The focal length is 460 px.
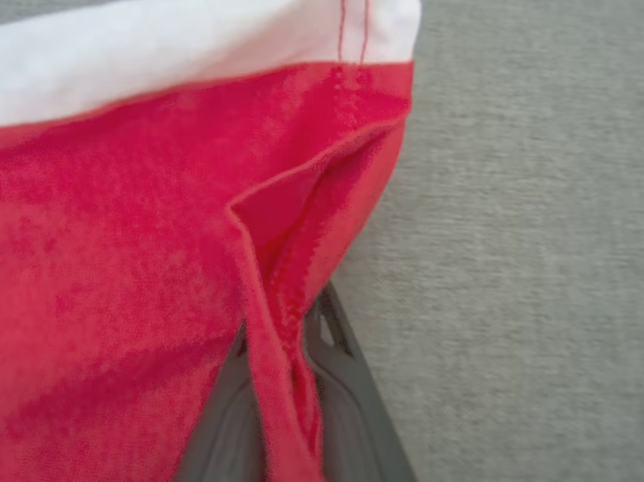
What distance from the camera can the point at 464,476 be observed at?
9.7 cm

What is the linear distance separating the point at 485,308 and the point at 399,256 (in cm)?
2.4

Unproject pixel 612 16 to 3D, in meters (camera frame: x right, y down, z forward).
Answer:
(0.090, -0.070, 0.145)

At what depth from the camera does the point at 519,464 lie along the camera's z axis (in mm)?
98

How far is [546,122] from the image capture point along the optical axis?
0.421 feet

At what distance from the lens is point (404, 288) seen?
0.109 meters

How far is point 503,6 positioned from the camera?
5.61 inches

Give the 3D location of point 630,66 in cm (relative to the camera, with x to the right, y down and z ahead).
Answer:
(9.1, -5.2, 13.8)

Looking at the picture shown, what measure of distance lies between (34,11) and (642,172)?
0.176 meters

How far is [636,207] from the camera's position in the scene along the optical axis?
121 millimetres

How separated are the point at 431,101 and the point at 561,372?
7.7 centimetres

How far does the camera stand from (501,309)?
109mm

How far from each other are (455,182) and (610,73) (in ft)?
0.206

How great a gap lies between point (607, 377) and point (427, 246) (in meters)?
0.053

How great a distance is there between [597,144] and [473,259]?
51 millimetres

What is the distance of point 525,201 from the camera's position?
0.391 feet

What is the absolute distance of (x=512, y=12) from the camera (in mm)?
142

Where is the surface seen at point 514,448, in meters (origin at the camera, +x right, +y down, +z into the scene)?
(0.043, 0.047, 0.099)
